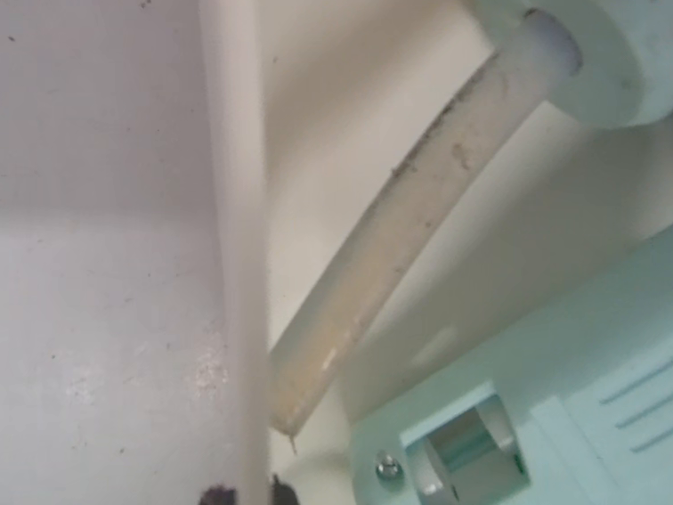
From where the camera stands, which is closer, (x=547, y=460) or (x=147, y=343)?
(x=547, y=460)

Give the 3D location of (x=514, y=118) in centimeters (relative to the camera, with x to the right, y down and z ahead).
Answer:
(2.7, -2.0, 9.7)

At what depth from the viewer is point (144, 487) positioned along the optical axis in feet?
0.52

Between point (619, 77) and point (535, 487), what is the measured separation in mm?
71

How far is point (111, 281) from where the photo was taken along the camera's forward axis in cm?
13.8

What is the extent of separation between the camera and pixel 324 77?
0.430 ft

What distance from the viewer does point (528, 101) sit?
3.83 inches

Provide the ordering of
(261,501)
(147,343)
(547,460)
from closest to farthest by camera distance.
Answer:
1. (261,501)
2. (547,460)
3. (147,343)

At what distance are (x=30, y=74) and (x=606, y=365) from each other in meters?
0.12

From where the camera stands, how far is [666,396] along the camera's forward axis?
0.401 ft

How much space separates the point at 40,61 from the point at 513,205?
11.1 cm

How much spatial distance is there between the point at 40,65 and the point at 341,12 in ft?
0.22

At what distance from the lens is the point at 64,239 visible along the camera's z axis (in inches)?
5.16

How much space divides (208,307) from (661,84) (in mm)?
100

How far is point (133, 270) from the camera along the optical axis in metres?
0.14

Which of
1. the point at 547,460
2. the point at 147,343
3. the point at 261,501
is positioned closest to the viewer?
the point at 261,501

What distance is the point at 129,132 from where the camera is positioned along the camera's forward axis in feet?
0.41

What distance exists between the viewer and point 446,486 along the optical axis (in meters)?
0.13

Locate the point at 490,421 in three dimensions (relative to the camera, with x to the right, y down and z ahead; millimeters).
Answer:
(28, 29, 126)

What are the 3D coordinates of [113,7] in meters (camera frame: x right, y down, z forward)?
(-0.047, -0.049, 0.116)

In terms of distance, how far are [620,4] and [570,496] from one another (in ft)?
0.27

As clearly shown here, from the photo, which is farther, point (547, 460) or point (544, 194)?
point (544, 194)
